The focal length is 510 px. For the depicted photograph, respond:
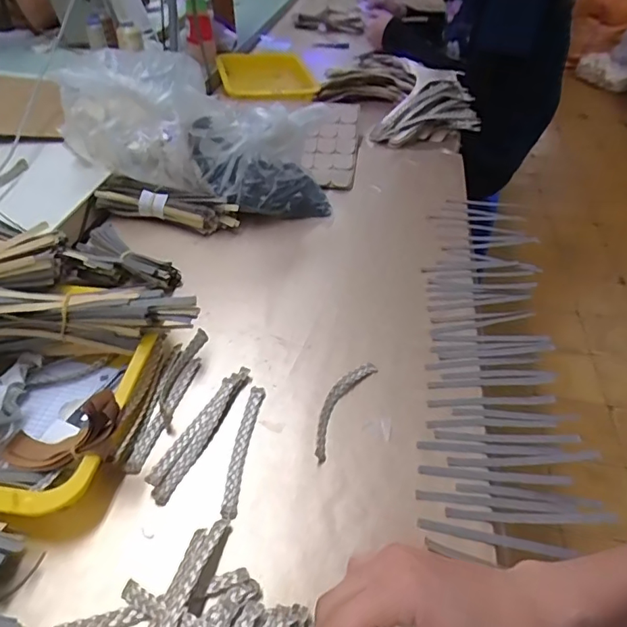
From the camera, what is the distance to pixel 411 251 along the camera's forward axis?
69.1 cm

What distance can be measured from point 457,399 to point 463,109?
0.709 m

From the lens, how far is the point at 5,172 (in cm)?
75.5

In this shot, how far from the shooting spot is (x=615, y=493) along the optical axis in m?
1.216

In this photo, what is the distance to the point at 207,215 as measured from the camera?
0.710 meters

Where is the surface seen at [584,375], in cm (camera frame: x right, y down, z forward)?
(78.5, 18.1, 148.0)

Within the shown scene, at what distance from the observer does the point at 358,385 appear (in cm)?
52.7

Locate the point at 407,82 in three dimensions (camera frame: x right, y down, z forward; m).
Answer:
(0.196, -0.482, 1.065)

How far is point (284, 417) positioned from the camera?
500 millimetres

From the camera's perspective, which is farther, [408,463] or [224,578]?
[408,463]

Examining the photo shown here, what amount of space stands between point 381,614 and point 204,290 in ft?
1.520

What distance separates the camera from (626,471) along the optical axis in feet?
4.173

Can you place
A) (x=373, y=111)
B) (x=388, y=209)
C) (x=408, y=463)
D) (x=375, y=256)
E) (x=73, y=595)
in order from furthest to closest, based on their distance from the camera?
1. (x=373, y=111)
2. (x=388, y=209)
3. (x=375, y=256)
4. (x=408, y=463)
5. (x=73, y=595)

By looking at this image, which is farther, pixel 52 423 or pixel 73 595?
pixel 52 423

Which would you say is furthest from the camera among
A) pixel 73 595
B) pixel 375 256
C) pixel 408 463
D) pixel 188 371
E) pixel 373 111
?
pixel 373 111

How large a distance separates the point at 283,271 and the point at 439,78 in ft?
1.857

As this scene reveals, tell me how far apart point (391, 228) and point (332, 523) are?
1.445 ft

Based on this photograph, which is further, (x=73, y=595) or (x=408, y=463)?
(x=408, y=463)

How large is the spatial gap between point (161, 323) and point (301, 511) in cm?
22.9

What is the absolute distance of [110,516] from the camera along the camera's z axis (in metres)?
0.428

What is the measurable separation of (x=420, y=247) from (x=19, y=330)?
489 millimetres

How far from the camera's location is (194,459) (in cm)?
46.4

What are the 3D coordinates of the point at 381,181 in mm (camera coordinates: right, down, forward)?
(109, -213, 824)
